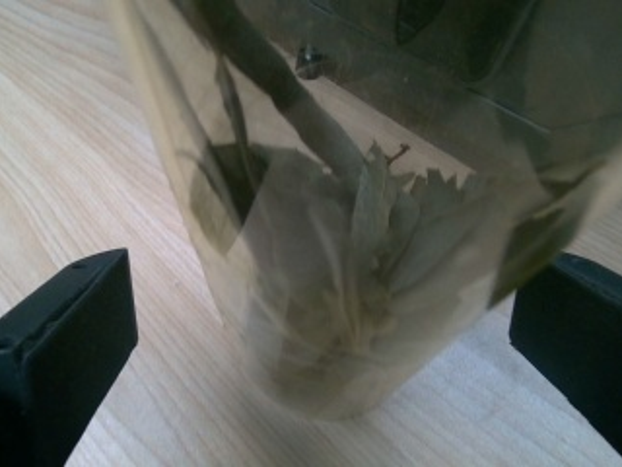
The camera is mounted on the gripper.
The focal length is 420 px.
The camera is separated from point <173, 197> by 177 mm.
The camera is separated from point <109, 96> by 210 mm.
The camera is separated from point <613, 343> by 71 mm.
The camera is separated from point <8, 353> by 53 mm.
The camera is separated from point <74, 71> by 219 mm.
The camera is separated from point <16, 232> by 168 mm.
